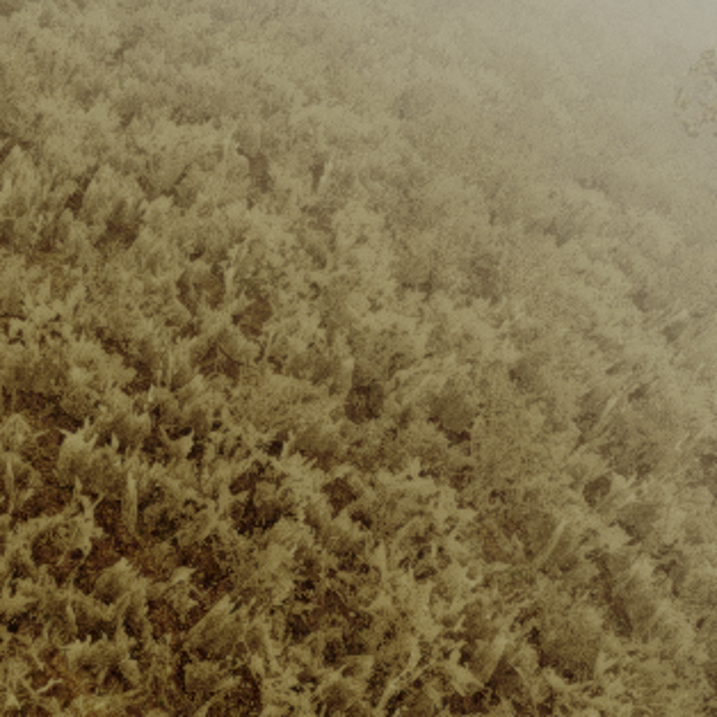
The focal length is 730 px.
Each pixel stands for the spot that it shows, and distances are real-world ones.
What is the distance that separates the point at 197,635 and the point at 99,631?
0.45 m

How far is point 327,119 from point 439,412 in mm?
2807

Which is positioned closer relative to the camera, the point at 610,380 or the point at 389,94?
the point at 610,380

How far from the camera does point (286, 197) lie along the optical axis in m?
5.77

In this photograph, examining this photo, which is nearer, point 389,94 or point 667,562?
point 667,562

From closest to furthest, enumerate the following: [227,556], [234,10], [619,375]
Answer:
[227,556] → [619,375] → [234,10]

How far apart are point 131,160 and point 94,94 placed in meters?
1.11

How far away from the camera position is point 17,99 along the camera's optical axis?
499 centimetres

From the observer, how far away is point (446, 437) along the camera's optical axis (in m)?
5.28

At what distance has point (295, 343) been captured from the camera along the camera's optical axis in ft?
15.5

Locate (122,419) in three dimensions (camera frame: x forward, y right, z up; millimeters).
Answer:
(3912, -1290, -316)

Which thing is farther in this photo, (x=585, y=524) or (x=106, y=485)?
(x=585, y=524)

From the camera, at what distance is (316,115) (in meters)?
6.35

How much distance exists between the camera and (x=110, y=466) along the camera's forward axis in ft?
12.1

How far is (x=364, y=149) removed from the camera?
6.60m

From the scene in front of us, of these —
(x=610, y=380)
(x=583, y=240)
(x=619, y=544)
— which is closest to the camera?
(x=619, y=544)

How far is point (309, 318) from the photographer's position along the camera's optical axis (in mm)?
4750

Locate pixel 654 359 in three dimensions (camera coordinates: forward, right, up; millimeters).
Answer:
(6364, 2325, 53)

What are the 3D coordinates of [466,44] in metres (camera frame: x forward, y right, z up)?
(9.56, 1.44, 4.23)

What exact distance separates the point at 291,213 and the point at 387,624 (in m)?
3.04

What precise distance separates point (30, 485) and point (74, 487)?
0.76ft

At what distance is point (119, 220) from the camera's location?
516cm

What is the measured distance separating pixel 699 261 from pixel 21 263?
6.16m
